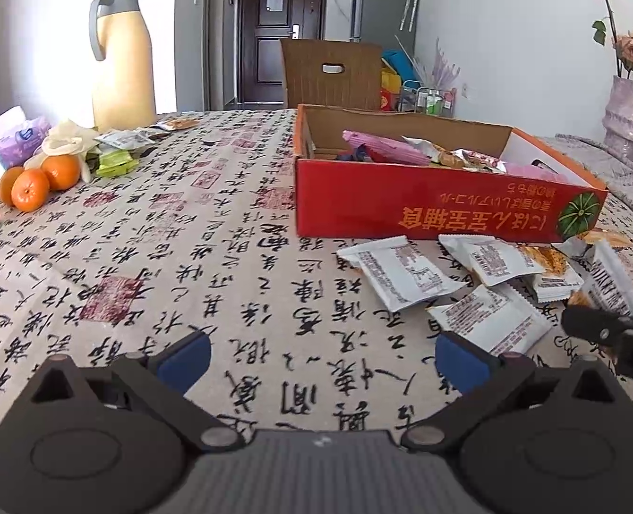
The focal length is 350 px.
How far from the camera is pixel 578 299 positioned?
164 mm

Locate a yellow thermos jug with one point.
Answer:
(121,62)

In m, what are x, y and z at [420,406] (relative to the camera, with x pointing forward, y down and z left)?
(0.167, 0.078, -0.054)

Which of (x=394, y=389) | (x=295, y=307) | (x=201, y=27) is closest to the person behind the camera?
(x=394, y=389)

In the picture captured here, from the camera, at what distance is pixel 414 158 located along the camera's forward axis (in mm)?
304

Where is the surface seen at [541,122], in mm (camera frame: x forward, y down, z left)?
(1127, -532, -895)

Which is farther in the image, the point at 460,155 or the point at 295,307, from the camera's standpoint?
the point at 460,155

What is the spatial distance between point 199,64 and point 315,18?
1966mm

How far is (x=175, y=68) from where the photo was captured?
7.672ft

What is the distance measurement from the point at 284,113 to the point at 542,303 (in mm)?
633

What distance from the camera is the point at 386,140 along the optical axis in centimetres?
30.4

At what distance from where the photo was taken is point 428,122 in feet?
1.482

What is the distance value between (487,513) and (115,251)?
1.008 ft

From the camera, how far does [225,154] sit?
1.522ft

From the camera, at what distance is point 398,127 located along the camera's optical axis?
456mm

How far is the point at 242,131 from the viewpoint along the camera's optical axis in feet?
1.879

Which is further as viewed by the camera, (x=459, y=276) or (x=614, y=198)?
(x=614, y=198)

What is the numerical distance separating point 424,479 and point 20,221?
0.451 meters
